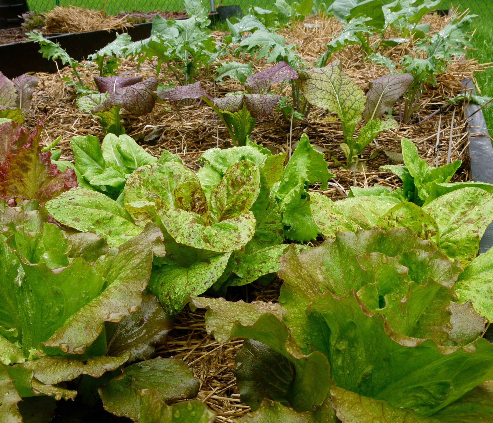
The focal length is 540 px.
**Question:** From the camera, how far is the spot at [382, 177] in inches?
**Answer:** Its depth is about 35.2 inches.

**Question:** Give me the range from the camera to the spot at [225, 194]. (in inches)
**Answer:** It's about 25.7 inches away.

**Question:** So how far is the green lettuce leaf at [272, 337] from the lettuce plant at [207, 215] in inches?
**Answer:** 8.3 inches or so.

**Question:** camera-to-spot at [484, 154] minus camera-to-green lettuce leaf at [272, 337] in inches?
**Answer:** 15.9 inches farther.

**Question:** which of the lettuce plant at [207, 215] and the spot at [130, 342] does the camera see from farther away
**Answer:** The lettuce plant at [207, 215] sits farther back.

